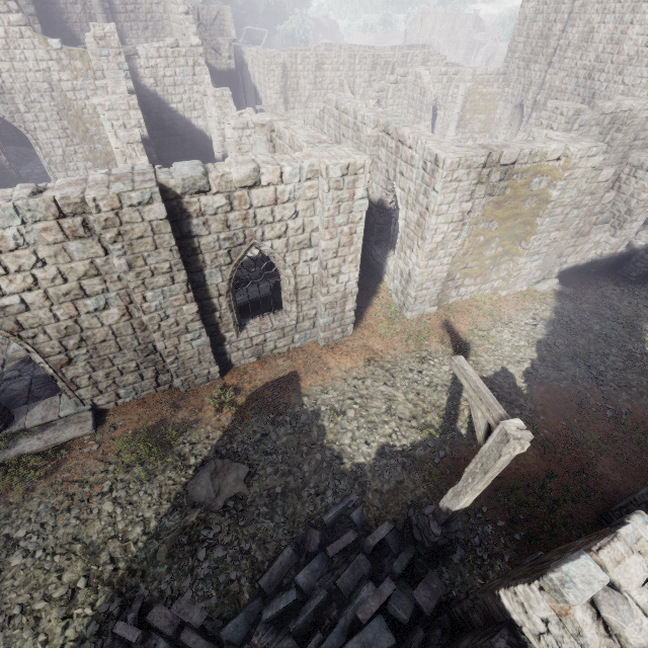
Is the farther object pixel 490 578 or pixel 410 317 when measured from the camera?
pixel 410 317

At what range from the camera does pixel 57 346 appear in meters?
8.12

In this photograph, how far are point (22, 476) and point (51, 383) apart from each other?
288 cm

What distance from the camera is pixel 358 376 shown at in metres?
11.0

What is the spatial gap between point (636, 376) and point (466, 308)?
5.76 metres

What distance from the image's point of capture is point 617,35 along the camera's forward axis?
20.7 metres

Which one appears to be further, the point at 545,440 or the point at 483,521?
the point at 545,440

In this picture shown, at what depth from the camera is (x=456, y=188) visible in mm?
9727

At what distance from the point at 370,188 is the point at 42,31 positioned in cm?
2663

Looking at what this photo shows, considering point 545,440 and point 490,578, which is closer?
point 490,578

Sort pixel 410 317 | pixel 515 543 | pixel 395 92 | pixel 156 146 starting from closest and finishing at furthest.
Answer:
pixel 515 543
pixel 410 317
pixel 156 146
pixel 395 92

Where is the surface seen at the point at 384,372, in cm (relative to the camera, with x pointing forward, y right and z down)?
(1112, 207, 165)

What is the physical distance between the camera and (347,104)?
1466cm

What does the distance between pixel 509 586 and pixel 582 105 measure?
66.2 feet

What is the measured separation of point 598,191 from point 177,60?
24.3 m

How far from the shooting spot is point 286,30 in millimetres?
77000

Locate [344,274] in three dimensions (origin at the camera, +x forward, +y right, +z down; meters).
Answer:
(10.20, 0.65, -1.55)

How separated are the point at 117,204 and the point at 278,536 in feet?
26.1

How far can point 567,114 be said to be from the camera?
598 inches

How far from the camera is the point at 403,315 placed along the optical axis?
43.8 ft

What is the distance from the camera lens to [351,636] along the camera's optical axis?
19.0ft

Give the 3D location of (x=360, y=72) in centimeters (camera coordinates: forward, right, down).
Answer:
(2727, 311, -2117)

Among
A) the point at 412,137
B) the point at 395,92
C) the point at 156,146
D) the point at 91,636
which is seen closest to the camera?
the point at 91,636
